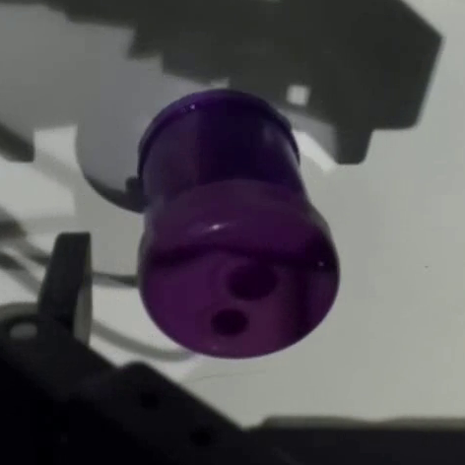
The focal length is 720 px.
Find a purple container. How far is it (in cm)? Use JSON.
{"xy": [237, 252], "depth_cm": 14.9}
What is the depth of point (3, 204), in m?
0.22
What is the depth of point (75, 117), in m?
0.20
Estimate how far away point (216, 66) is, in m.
0.20
